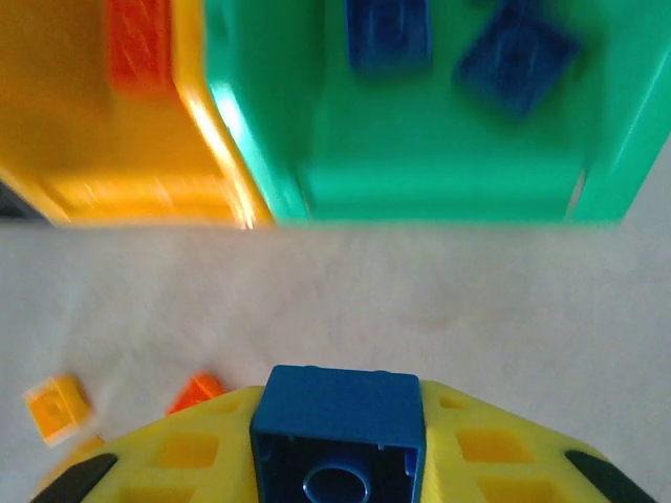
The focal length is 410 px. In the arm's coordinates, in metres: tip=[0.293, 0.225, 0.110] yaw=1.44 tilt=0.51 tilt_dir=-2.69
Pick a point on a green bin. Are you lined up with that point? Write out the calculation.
Green bin: at (440, 189)
Where the gripper would land: (337, 408)
Gap right in the picture ≈ 0.020 m
Gap up in the picture ≈ 0.054 m
Picture right, in the arm's axes = (cos(yaw), sin(yaw)) = (cos(1.44), sin(1.44)) = (0.130, 0.991)
Picture up, in the arm's axes = (-sin(yaw), cos(yaw)) = (-0.991, 0.130)
Move = gap right × picture right + gap up × picture up = 0.020 × (0.130, 0.991) + 0.054 × (-0.991, 0.130) = (-0.051, 0.027) m
Goal = tip + move = (0.293, 0.225) + (-0.051, 0.027) = (0.242, 0.252) m
Distance to move = √((-0.051)² + 0.027²) = 0.058 m
Lined up (within 0.02 m)? 0.058 ≥ 0.02, so no
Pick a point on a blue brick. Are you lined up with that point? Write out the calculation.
Blue brick: at (338, 420)
Where the gripper would land: (337, 408)
Gap right in the picture ≈ 0.005 m
Gap up in the picture ≈ 0.005 m, ignoring height (the point only appears below the landing spot because of the viewpoint)
Picture right, in the arm's axes = (cos(yaw), sin(yaw)) = (cos(1.44), sin(1.44)) = (0.130, 0.991)
Picture up, in the arm's axes = (-sin(yaw), cos(yaw)) = (-0.991, 0.130)
Move = gap right × picture right + gap up × picture up = 0.005 × (0.130, 0.991) + 0.005 × (-0.991, 0.130) = (-0.004, 0.006) m
Goal = tip + move = (0.293, 0.225) + (-0.004, 0.006) = (0.289, 0.231) m
Distance to move = √((-0.004)² + 0.006²) = 0.007 m
Lined up (within 0.02 m)? 0.007 < 0.02, so yes
